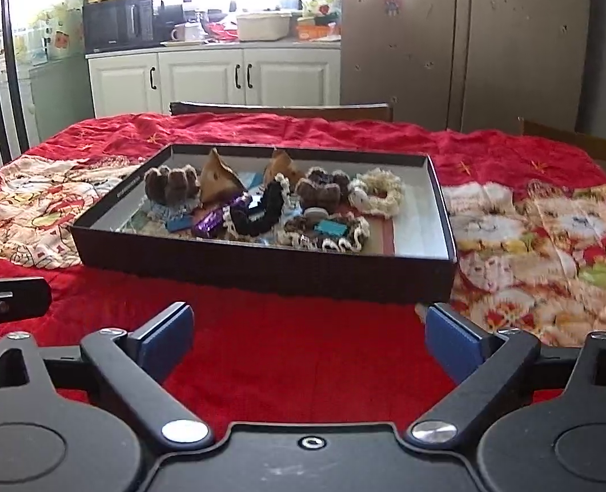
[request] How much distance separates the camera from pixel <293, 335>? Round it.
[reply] 29 cm
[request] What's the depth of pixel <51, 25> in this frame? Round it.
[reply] 167 cm
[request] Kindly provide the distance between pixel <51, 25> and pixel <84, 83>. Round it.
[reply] 42 cm
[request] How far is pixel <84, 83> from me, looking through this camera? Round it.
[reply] 203 cm
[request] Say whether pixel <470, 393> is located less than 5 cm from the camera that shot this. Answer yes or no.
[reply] no
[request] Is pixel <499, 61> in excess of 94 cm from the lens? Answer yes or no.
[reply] yes
